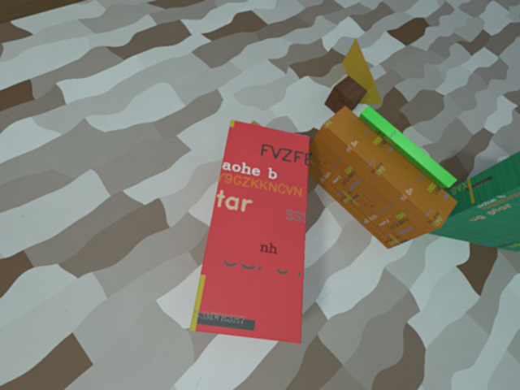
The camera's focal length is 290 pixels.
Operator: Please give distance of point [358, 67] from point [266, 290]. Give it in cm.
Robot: 32.5 cm.
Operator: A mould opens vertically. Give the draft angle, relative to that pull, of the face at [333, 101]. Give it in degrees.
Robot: 0°.
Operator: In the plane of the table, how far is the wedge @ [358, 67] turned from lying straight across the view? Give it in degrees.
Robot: 80°.
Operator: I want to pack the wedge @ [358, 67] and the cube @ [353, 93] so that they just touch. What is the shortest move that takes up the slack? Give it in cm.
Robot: 1.0 cm.
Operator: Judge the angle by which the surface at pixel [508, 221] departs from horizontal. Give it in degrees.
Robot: 90°.
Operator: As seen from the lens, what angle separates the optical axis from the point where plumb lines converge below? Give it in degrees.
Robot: 27°.
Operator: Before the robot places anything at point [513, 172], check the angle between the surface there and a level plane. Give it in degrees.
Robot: 90°.
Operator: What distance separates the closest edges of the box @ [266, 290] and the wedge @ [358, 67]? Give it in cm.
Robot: 15.6 cm.
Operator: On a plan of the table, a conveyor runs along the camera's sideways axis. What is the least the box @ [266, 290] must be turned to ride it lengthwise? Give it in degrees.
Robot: 84°.
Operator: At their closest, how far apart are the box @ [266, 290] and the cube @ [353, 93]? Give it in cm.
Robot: 11.5 cm.
